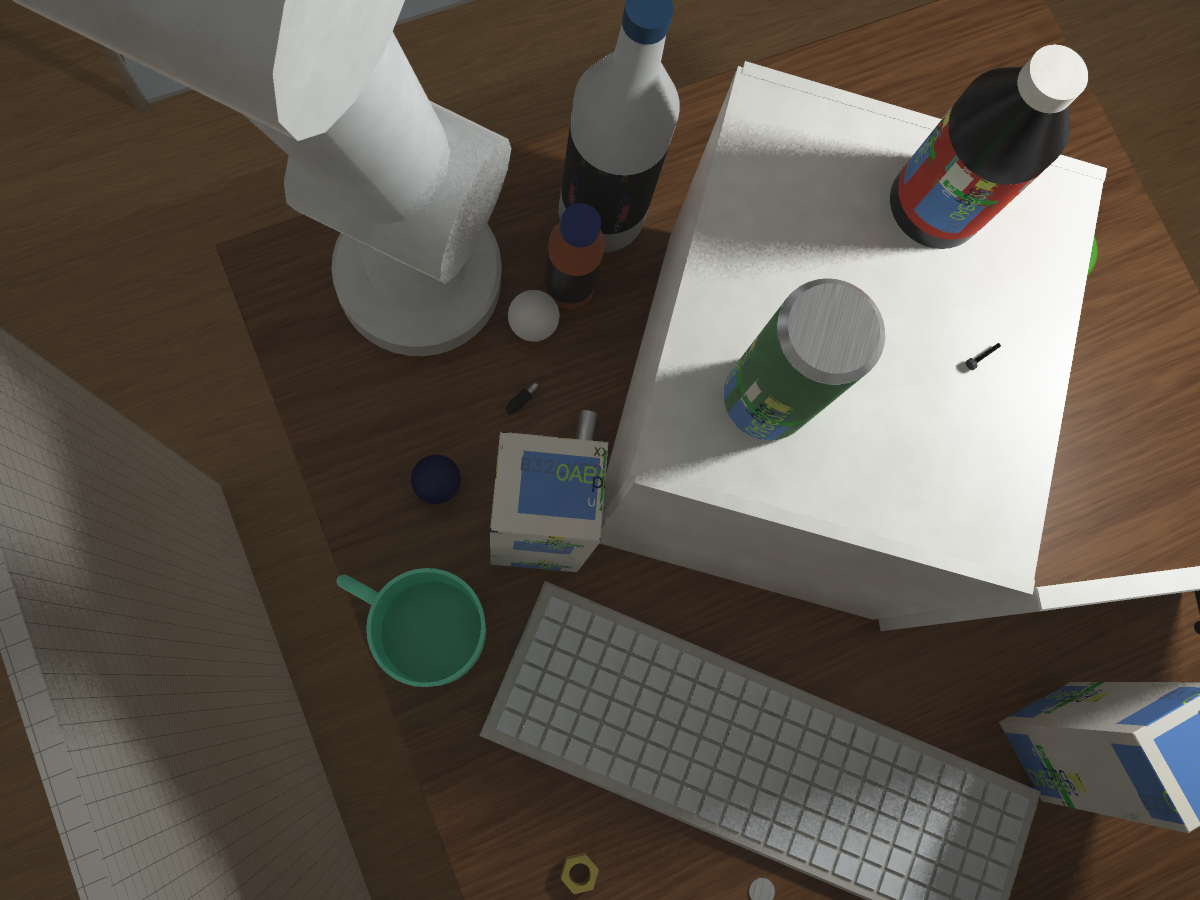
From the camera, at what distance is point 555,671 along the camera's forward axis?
33.96 inches

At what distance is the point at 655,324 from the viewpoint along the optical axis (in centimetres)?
80.8

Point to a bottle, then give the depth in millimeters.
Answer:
(574,256), 839 millimeters

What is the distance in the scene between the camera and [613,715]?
2.822 ft

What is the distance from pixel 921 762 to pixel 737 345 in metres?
0.418

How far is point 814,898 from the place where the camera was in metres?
0.863

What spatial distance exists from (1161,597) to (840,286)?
588 millimetres

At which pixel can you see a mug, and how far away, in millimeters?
(423, 626), 873 millimeters

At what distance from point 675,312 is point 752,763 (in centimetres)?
39.4

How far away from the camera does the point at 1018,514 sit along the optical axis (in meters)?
0.653

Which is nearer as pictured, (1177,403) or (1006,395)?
(1006,395)

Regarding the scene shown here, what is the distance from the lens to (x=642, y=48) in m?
0.689

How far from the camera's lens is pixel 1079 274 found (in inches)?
27.14

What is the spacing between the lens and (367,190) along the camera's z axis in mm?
615

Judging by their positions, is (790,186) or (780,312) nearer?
(780,312)

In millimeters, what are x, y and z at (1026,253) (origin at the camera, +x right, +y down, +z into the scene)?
(267, -123, 689)

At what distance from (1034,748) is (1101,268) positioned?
0.437m

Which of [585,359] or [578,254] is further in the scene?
[585,359]

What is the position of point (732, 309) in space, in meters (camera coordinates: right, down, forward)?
(0.080, -0.085, 0.663)
